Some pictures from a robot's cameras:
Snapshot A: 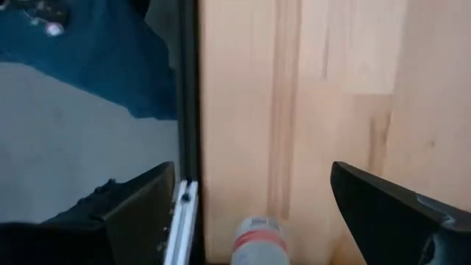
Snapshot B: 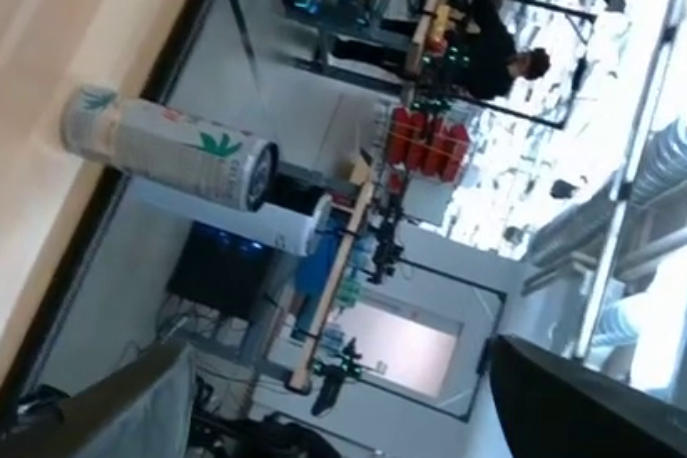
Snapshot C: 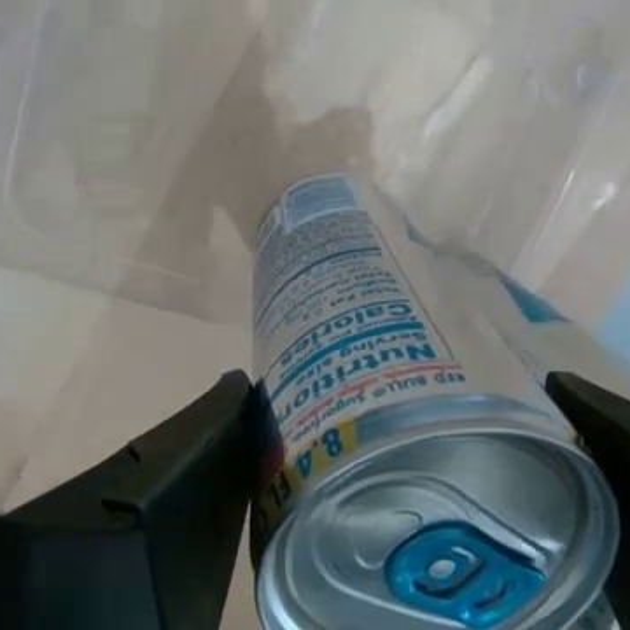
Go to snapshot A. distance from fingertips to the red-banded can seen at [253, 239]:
142mm.
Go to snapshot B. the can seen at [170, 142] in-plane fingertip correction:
100mm left, then 3mm up.
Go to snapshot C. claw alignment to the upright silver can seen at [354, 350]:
10mm left, then 19mm up.
